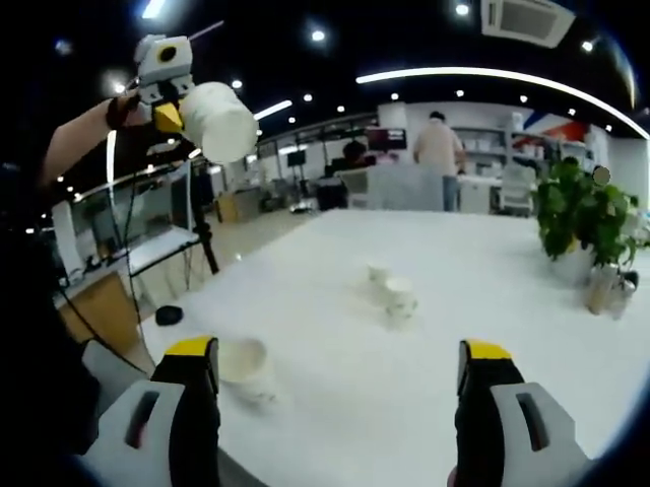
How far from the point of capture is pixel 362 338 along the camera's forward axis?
34.8cm

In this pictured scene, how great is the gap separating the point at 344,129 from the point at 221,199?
3.582 metres

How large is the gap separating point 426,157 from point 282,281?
223.2 cm

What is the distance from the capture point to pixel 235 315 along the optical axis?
443mm

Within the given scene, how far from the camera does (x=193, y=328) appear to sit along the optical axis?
1.306 ft

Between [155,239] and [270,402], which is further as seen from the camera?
[155,239]

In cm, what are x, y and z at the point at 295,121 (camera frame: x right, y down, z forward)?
(-111.0, -345.6, 510.4)

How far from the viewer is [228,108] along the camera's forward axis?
126 mm

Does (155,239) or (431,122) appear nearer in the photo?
(155,239)

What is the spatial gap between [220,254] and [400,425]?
3.525 m

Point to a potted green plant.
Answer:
[579,213]

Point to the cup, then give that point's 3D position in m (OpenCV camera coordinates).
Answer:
(218, 122), at (-0.088, -0.095, 0.125)

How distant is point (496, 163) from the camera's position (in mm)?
3487

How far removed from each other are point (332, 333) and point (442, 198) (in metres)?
0.981

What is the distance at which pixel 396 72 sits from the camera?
2530 mm

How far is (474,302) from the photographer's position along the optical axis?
372 millimetres

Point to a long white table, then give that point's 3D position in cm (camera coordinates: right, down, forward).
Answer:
[477, 264], at (39.9, 4.8, 51.0)

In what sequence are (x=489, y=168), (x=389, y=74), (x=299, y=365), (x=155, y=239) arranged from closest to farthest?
(x=299, y=365) < (x=155, y=239) < (x=389, y=74) < (x=489, y=168)

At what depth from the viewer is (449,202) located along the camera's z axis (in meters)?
2.072

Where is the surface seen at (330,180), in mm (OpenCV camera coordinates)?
(-110, -1478, 4573)
